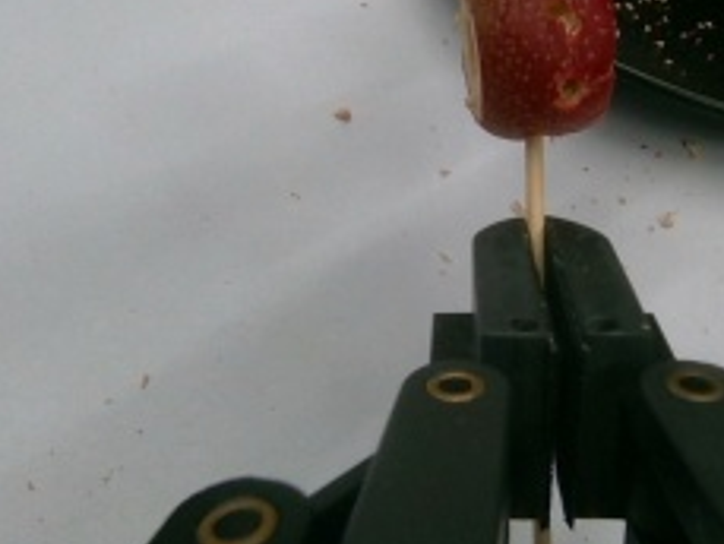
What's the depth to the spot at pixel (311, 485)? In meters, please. 0.135 meters
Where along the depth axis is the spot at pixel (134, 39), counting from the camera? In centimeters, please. 19.9 centimeters
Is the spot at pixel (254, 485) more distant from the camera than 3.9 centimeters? yep
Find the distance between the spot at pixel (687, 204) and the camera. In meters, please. 0.171 meters
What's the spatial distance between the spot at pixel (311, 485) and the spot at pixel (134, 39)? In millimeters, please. 134 millimeters
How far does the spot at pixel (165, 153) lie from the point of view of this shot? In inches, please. 7.0 inches
